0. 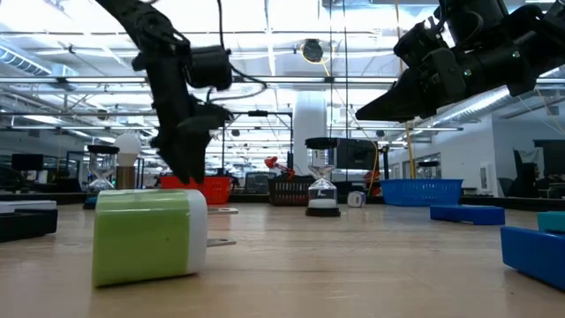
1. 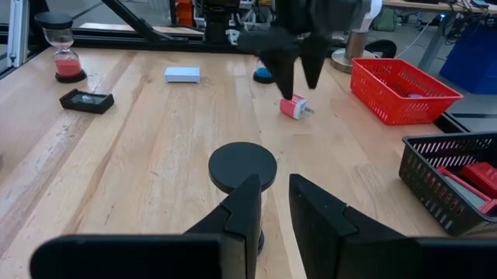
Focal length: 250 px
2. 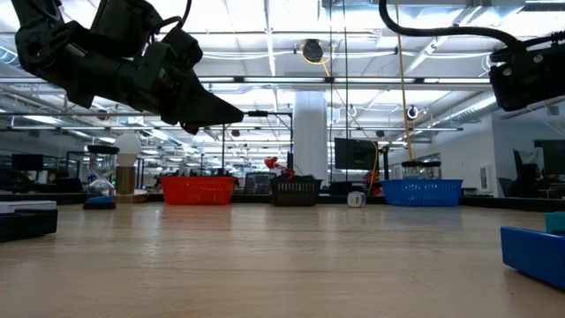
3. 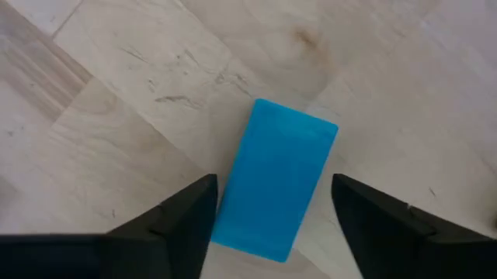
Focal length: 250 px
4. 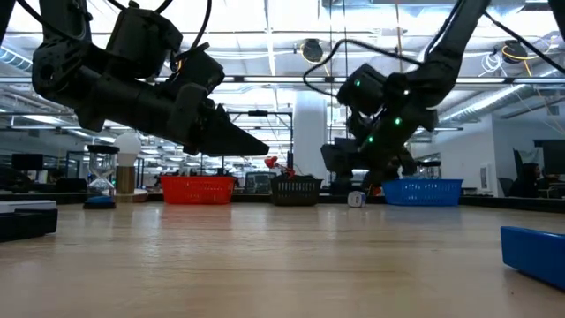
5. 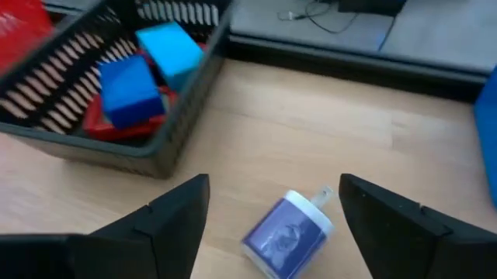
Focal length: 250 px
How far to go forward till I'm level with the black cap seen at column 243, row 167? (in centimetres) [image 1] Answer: 5.2 centimeters.
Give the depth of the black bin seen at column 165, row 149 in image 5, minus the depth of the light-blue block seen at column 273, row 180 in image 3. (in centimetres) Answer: 2.2 centimeters.
